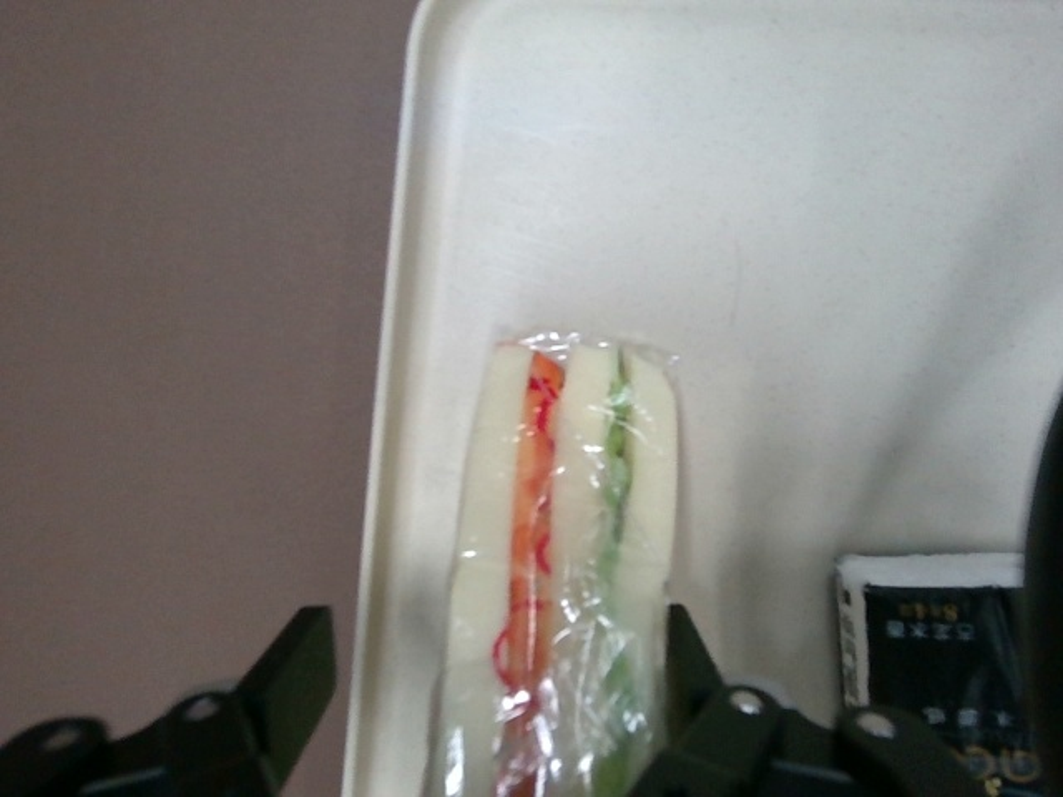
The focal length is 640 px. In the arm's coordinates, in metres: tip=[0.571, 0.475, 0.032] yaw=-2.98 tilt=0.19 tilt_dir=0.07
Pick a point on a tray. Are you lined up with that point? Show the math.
Tray: pixel (794, 195)
Going straight down, the gripper lands at: (498, 619)
Offset right in the image ≈ 0.072 m
Offset up in the image ≈ 0.103 m
Image right, in the arm's axes = (cos(yaw), sin(yaw)) = (cos(-2.98), sin(-2.98)) = (-0.987, -0.161)
Image up, in the arm's axes = (-sin(yaw), cos(yaw)) = (0.161, -0.987)
Move = offset right * image right + offset up * image up = 0.072 * (-0.987, -0.161) + 0.103 * (0.161, -0.987) = (-0.054, -0.113) m
New position = tip + move = (0.571, 0.475) + (-0.054, -0.113) = (0.517, 0.362) m
Length of the move = sqrt((-0.054)^2 + (-0.113)^2) = 0.125 m
Lined up (within 0.02 m)? 0.125 >= 0.02, so no
